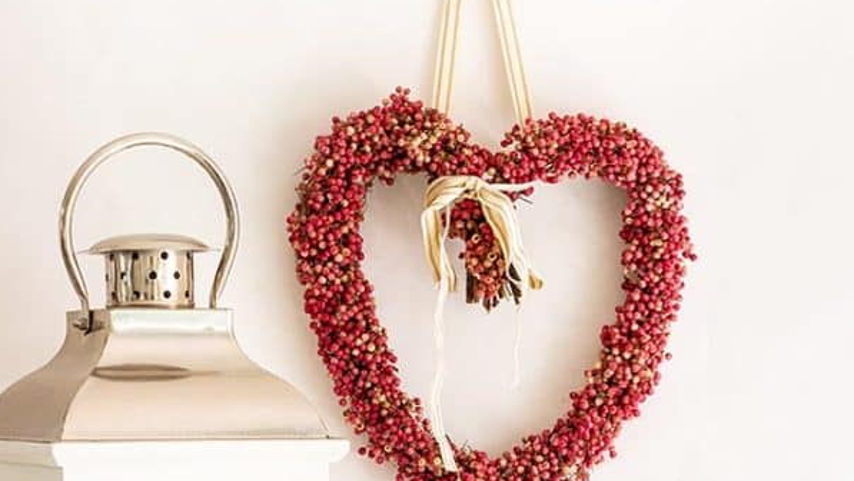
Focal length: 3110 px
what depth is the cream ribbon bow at 6.6 ft
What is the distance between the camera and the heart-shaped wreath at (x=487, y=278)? 6.6 ft
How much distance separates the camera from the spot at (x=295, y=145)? 6.7 ft
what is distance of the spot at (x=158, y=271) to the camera 6.1 ft
